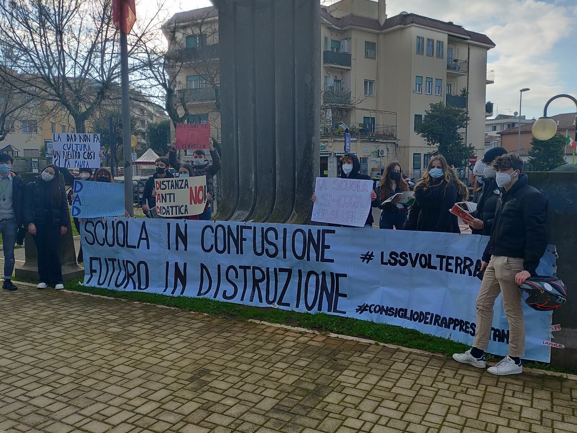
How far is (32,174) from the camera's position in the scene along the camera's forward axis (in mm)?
9216

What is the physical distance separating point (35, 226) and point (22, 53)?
1440cm

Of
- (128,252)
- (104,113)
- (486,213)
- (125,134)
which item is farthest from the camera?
(104,113)

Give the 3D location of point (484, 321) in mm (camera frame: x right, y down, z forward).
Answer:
(1909, 1024, 5049)

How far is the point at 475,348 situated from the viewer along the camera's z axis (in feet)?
16.6

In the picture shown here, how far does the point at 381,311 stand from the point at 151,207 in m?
5.63

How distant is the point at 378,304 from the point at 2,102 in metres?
41.9

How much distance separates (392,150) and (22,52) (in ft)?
120

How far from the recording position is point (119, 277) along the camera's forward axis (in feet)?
28.0

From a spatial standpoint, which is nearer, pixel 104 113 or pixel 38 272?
pixel 38 272

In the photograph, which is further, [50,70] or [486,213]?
[50,70]

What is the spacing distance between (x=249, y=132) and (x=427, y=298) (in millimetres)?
5061

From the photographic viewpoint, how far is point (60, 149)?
10.2 metres

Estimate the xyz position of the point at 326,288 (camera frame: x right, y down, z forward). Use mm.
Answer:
(493, 940, 6802)

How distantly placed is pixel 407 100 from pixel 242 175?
4313 centimetres

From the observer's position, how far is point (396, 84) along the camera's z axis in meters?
50.6

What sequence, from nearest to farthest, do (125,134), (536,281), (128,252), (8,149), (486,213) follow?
1. (536,281)
2. (486,213)
3. (128,252)
4. (125,134)
5. (8,149)

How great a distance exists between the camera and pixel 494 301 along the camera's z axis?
5.04 metres

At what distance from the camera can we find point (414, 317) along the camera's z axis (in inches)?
239

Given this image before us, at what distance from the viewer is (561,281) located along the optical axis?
4798 millimetres

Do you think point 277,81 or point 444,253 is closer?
point 444,253

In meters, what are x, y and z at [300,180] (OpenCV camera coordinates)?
(0.21, -0.63, 9.04)

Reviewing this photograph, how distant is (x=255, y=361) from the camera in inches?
208
